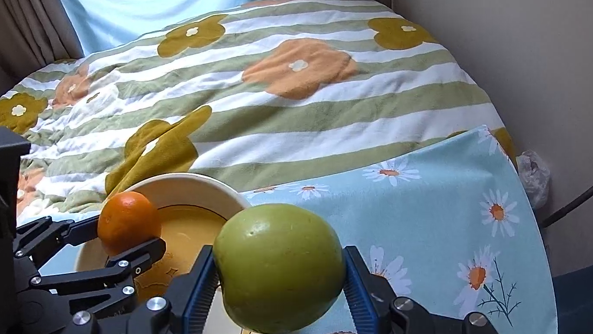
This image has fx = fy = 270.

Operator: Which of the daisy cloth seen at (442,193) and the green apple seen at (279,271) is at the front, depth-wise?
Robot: The nearer one is the green apple.
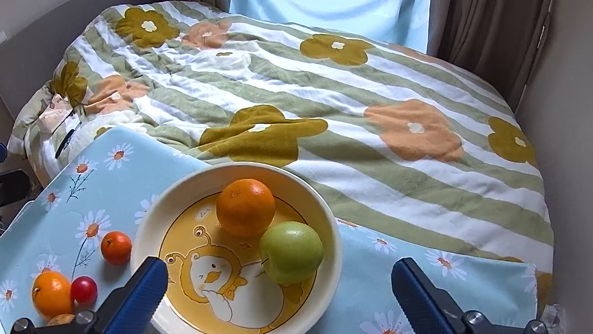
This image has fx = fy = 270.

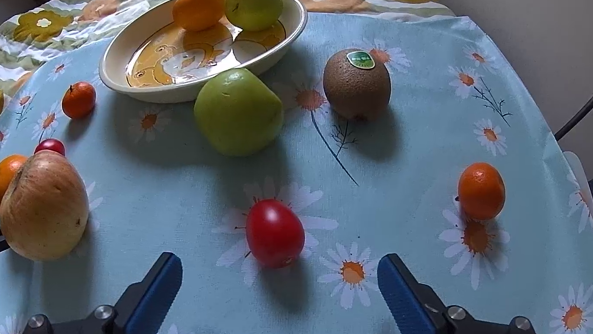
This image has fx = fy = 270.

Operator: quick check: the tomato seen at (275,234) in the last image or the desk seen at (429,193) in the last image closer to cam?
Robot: Should be the tomato.
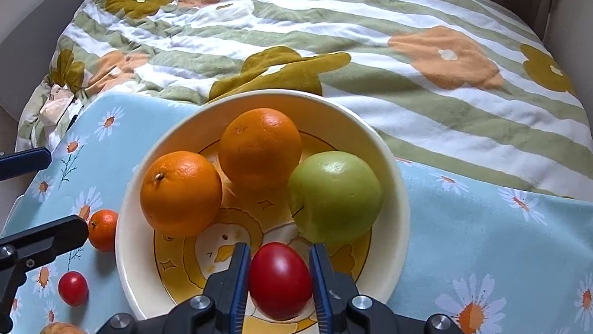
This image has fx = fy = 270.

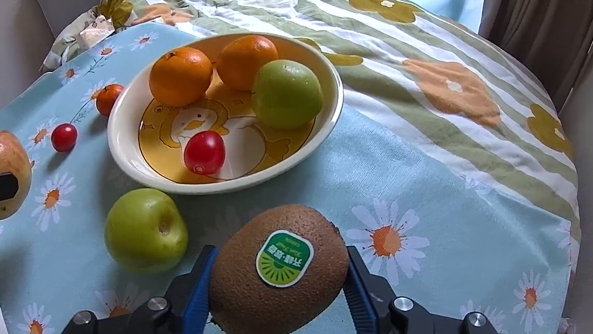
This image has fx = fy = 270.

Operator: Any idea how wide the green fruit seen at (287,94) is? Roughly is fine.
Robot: That'd be about 5 centimetres.
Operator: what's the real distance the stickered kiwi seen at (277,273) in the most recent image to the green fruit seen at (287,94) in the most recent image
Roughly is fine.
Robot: My estimate is 13 centimetres.
